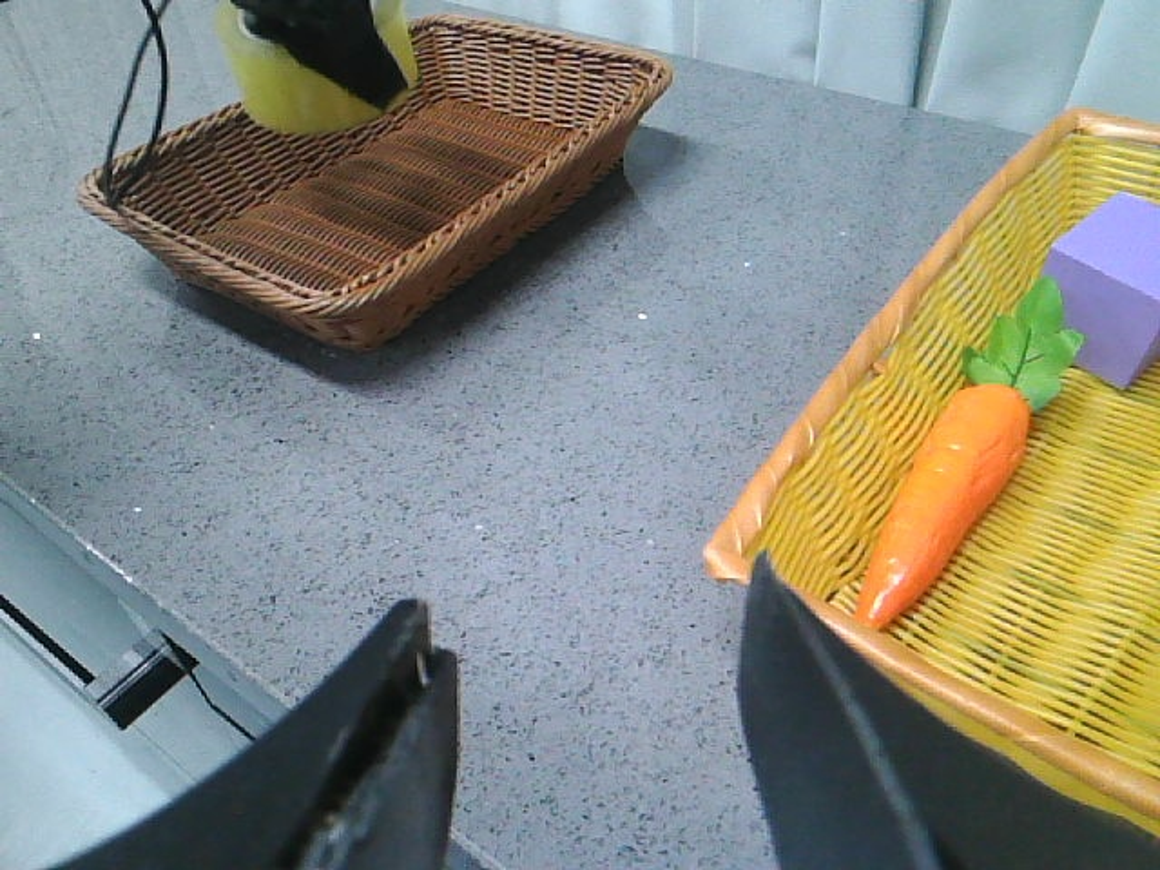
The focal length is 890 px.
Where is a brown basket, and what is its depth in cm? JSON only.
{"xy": [336, 234], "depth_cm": 59.1}
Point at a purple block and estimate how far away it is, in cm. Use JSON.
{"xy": [1106, 263], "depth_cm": 41.8}
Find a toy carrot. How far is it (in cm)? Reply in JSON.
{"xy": [968, 457], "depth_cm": 37.9}
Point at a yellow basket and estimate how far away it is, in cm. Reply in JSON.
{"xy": [1028, 647], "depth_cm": 35.0}
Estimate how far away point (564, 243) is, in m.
0.592
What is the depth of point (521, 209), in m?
0.541
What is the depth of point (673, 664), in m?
0.361
